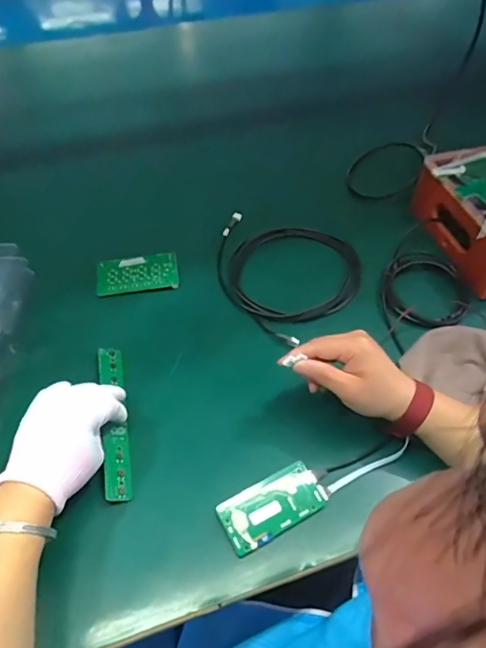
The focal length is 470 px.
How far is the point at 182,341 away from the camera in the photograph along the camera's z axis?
0.59m

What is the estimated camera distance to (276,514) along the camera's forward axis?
0.44 meters

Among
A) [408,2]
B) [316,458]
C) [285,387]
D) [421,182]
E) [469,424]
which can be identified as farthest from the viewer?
[408,2]

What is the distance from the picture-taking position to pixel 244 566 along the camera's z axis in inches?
18.01

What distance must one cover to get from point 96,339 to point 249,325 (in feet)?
0.61

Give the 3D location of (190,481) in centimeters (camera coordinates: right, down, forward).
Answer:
(-5.3, 16.0, 48.0)

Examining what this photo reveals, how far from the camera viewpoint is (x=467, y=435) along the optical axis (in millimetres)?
442

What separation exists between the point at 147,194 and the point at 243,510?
2.699 feet

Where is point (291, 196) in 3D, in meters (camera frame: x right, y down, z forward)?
(0.106, -0.275, 1.022)

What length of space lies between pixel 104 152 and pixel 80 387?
68.1cm

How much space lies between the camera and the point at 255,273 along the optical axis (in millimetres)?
618

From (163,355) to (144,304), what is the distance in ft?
0.26

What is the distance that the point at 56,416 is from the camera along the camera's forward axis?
0.45 m

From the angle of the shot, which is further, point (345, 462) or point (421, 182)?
point (421, 182)

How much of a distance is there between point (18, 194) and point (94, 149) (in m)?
0.18

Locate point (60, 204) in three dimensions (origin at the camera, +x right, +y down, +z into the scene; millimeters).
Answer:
(-399, -261, 1037)

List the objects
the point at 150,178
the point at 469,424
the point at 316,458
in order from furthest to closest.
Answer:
1. the point at 150,178
2. the point at 316,458
3. the point at 469,424

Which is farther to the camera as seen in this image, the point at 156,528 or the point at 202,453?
the point at 202,453

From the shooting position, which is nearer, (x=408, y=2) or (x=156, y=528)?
(x=156, y=528)

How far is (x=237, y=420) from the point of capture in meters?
0.52

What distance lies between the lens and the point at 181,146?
101.1cm

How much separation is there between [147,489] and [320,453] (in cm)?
17.8

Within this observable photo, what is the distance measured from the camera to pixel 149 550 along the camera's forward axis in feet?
1.46
